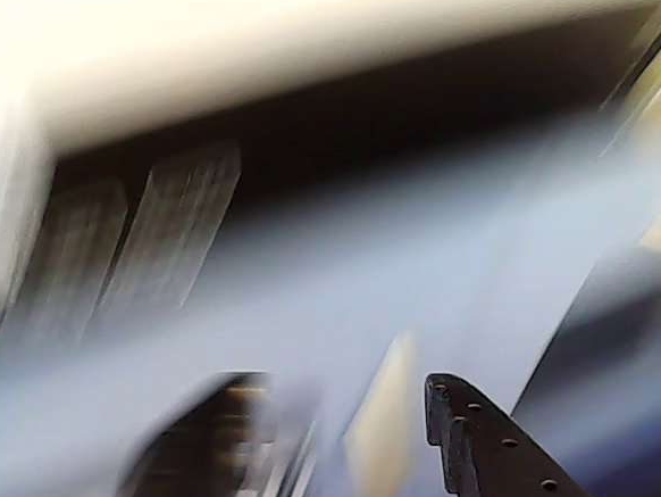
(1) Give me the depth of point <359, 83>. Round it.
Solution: ~8in.
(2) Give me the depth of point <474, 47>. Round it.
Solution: ~9in.
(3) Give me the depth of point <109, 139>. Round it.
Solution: ~8in.
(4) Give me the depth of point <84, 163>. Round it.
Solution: ~8in.
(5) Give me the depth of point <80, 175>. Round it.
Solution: ~8in.
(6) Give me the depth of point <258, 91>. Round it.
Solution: ~8in.
